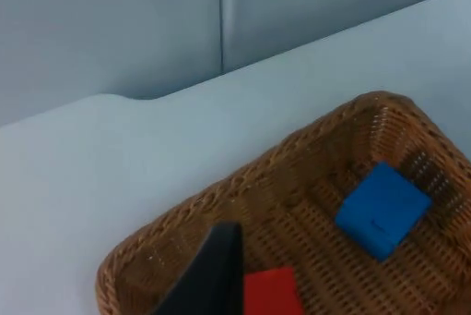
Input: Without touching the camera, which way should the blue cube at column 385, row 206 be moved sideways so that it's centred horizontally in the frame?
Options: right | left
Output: left
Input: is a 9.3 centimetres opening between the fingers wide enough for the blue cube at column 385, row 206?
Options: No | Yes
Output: Yes
